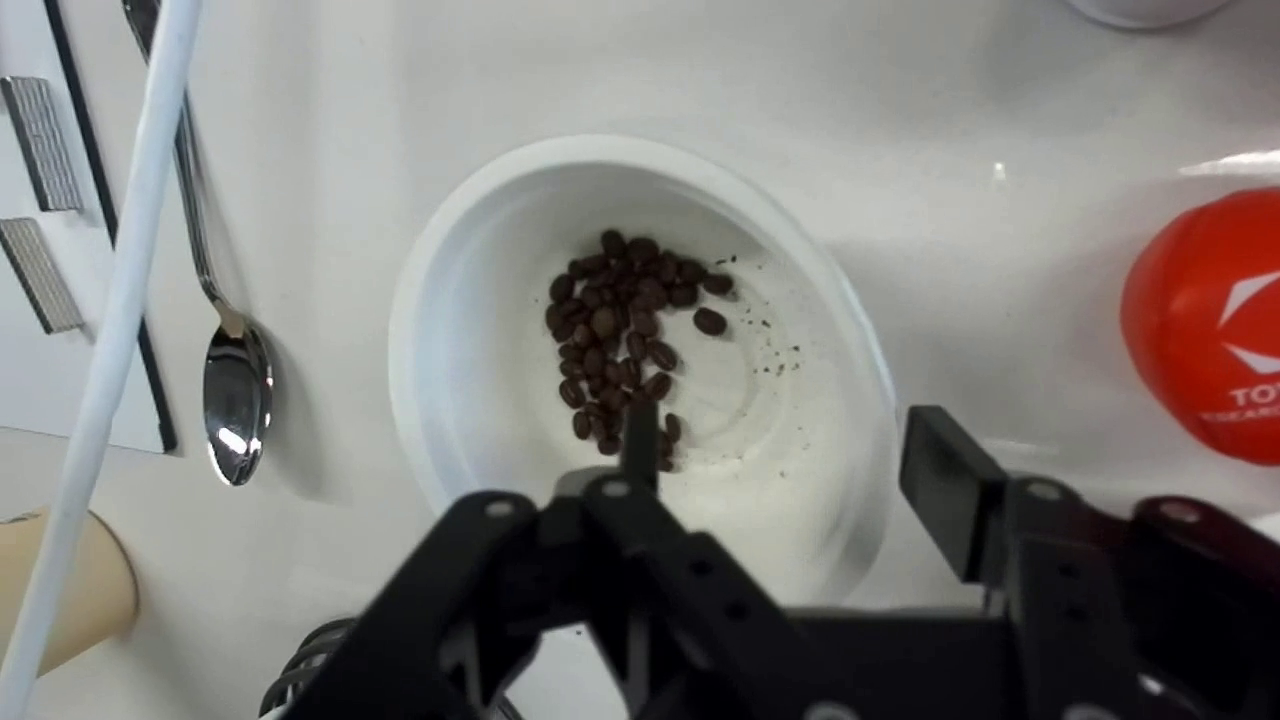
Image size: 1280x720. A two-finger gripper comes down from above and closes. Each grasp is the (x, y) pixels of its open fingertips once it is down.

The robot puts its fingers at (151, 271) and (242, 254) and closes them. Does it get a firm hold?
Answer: No

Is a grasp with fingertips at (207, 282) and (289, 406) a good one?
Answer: No

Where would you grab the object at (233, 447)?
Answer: [[201, 361], [304, 348]]

